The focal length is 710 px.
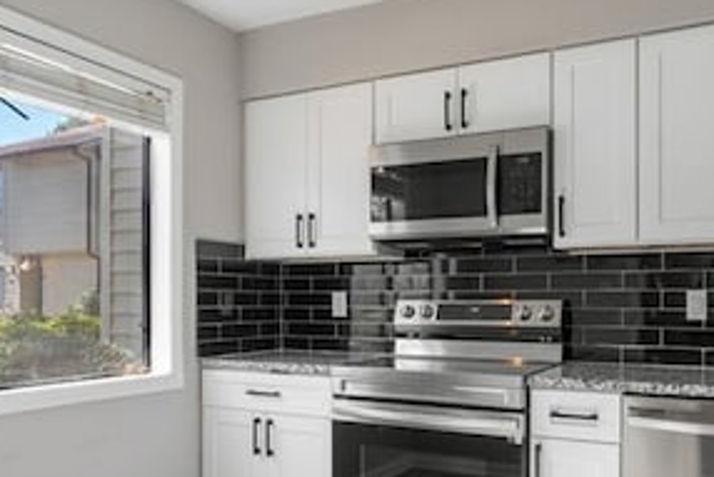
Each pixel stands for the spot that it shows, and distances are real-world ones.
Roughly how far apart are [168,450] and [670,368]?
6.99ft

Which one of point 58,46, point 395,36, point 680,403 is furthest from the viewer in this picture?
point 395,36

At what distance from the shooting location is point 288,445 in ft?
9.85

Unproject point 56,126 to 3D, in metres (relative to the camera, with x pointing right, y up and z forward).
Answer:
(-1.17, 0.42, 2.86)

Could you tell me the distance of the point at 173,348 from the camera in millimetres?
3099

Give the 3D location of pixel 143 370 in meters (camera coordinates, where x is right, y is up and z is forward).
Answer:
(-0.94, -0.59, 3.10)

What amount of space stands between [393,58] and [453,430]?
64.9 inches

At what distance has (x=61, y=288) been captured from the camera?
9.23ft

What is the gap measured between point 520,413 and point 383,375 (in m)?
0.56

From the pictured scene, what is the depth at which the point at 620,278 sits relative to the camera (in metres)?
3.00

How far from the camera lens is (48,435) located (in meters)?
2.52

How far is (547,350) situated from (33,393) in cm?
205

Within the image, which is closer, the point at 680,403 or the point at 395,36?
the point at 680,403

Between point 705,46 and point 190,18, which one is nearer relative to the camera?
point 705,46

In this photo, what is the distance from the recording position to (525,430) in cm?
250

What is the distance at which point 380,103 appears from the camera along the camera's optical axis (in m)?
3.29

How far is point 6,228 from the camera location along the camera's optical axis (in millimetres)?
2625

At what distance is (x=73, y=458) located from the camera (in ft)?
8.54

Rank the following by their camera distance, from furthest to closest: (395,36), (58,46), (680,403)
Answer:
(395,36) > (58,46) > (680,403)

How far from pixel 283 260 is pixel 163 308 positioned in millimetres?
743

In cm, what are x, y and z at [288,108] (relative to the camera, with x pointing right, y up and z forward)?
(-33, 61, 354)

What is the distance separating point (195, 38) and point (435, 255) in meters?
1.48

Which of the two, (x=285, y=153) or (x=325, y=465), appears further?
(x=285, y=153)
